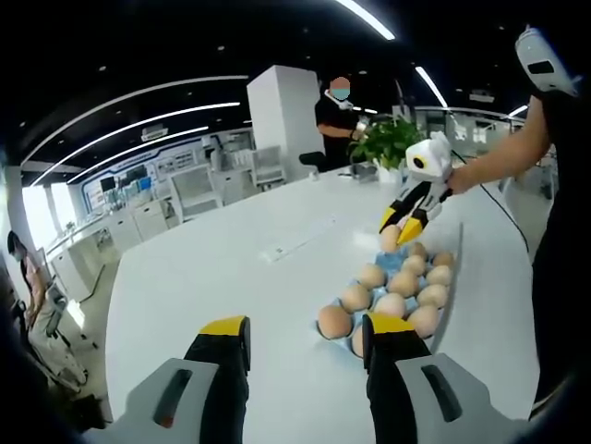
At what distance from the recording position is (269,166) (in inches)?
114.37

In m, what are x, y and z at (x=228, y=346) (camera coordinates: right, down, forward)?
(-0.033, 0.054, 0.071)

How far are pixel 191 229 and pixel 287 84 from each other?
3.285m

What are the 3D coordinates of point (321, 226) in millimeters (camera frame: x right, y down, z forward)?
(56, 3, 562)

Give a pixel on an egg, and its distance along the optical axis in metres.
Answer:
(390,239), 0.290 metres

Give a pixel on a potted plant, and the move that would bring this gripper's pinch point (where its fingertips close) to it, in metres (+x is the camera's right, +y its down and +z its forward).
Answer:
[388,141], offset (0.379, -0.418, 0.621)

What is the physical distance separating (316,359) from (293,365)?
0.030m

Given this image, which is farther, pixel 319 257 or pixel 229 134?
pixel 229 134

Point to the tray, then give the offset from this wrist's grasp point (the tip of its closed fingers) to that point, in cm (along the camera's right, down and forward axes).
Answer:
(391, 262), offset (16.3, 1.6, 19.7)

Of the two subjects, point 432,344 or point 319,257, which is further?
point 319,257

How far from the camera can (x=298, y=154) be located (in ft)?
10.791

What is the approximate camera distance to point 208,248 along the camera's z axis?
0.531 meters

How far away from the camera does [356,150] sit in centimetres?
87.5

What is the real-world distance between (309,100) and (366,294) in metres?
3.800

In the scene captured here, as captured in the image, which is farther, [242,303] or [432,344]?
[242,303]

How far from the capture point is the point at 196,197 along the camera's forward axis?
5.695 feet

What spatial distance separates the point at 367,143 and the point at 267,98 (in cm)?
309.8

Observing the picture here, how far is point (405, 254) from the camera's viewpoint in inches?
12.41

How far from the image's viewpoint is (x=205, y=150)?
6797 mm

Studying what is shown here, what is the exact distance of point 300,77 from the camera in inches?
114.25
